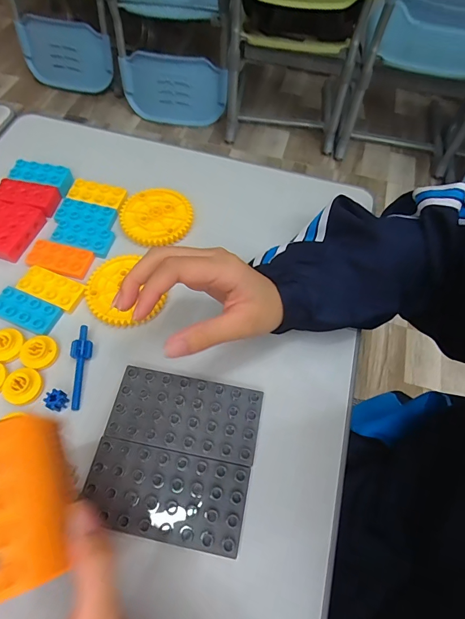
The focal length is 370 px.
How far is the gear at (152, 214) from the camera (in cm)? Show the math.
Endpoints: (118, 217), (194, 217)
Actual size ~ 8.5 cm
Apparent size = 194 - 118 = 76 px
Depth = focal length * actual size / apparent size = 370 * 8.5 / 76 = 41.4 cm
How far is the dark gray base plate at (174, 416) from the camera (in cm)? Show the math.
Endpoints: (114, 402), (257, 431)
Actual size ~ 12.8 cm
Apparent size = sqrt((257 - 114)**2 + (431 - 402)**2) = 146 px
Depth = focal length * actual size / apparent size = 370 * 12.8 / 146 = 32.4 cm
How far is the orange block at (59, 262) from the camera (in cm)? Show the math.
Endpoints: (29, 252), (90, 267)
Actual size ~ 6.7 cm
Apparent size = sqrt((90 - 29)**2 + (267 - 252)**2) = 63 px
Depth = focal length * actual size / apparent size = 370 * 6.7 / 63 = 39.3 cm
